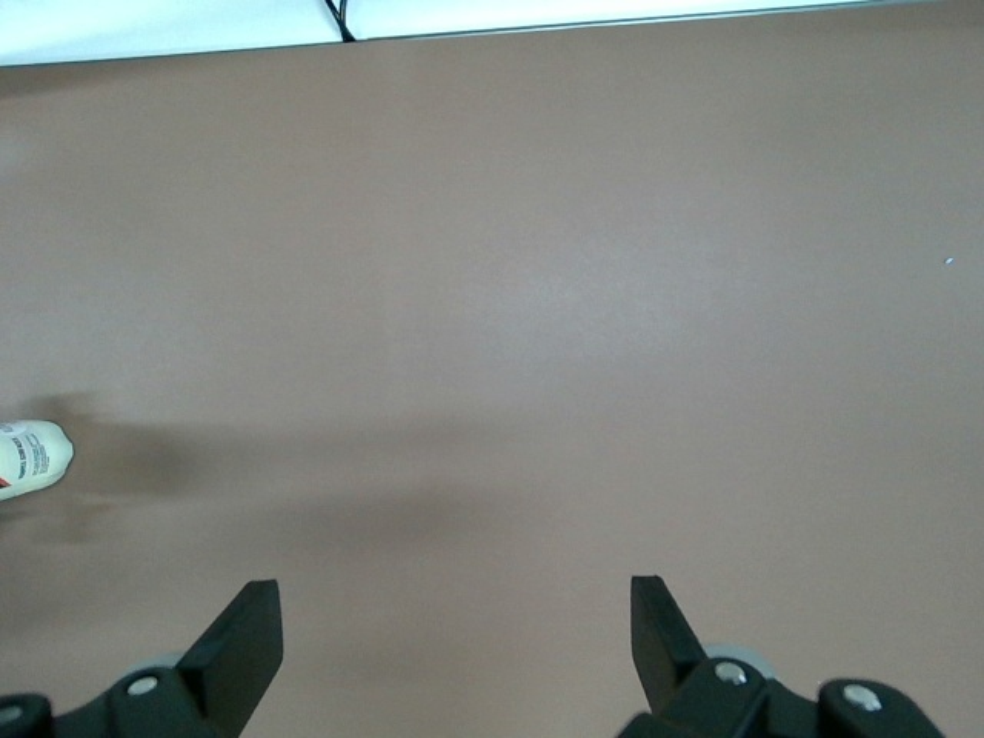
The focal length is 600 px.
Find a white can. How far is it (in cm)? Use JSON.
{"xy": [31, 458], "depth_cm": 53.9}
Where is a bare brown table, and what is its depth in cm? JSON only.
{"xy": [508, 277], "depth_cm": 61.1}
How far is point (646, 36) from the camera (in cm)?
60.1
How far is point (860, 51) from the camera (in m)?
0.596
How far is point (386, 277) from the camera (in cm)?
61.4
